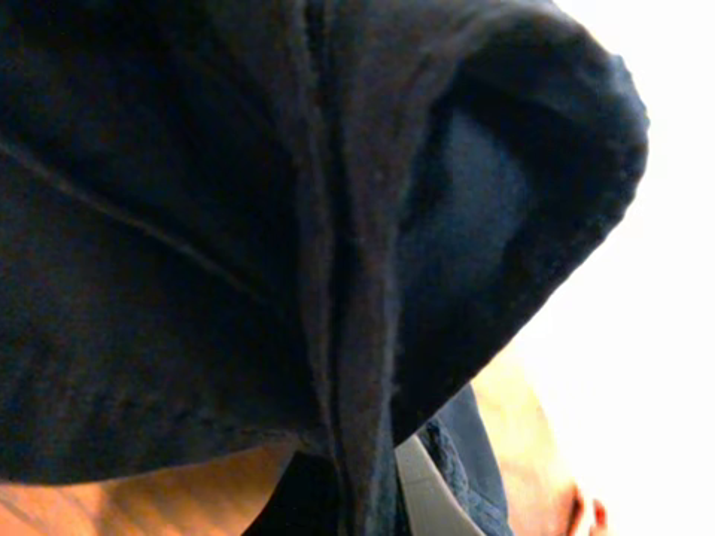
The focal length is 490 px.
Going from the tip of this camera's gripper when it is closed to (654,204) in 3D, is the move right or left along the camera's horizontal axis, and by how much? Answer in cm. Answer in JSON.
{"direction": "right", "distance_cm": 19.6}

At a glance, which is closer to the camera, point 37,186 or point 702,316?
point 37,186

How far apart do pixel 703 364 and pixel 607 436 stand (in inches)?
6.44

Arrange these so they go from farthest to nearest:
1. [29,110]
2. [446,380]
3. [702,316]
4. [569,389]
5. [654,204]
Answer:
[569,389], [702,316], [654,204], [29,110], [446,380]

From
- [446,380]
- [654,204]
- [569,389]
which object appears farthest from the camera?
[569,389]

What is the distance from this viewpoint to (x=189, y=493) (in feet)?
0.69

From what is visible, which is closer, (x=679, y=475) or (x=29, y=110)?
(x=29, y=110)

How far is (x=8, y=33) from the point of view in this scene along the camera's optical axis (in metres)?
0.13

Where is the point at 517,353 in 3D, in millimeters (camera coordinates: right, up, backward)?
(160, -86, -483)

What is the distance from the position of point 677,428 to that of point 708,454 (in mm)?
43

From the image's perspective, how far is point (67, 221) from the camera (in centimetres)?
14.8

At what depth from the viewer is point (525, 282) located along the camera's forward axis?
0.11 m

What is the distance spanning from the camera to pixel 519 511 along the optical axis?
0.48 meters

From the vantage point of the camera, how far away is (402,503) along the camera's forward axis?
60 mm

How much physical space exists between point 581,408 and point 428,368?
46.8 cm

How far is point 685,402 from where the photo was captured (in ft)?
1.38

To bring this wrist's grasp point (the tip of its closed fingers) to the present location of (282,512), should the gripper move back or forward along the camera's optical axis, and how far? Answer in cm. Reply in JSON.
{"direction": "back", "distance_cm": 3.7}

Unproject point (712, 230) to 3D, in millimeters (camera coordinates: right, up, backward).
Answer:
(229, 24, -308)

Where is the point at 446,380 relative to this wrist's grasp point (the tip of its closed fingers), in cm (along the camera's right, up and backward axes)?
(1.9, 1.0, -0.9)

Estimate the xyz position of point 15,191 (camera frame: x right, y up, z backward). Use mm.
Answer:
(-103, 23, -145)

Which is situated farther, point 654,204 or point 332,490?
point 654,204

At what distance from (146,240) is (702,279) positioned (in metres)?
0.36

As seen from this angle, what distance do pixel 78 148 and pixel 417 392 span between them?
0.12 metres

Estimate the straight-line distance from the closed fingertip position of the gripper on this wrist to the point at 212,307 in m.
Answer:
0.08

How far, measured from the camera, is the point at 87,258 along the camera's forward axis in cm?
15.0

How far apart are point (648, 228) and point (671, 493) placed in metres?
0.37

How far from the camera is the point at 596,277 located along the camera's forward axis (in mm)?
376
